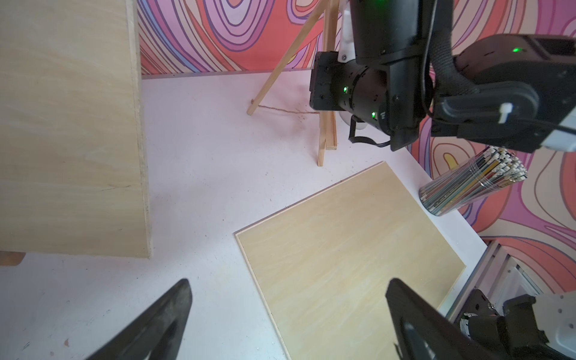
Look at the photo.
**How far must I translate sideways so my jaws align with the easel?**
right by 0.082 m

**Checking alignment with the board seen at column 325, row 253: does the arm go left or right?**
right

**Quick check: fingertips to the board seen at column 325, row 253, along the approach axis, how far?**
about 0.214 m

**Looking down the gripper's axis, how far ahead of the tips is the easel?**
about 0.360 m

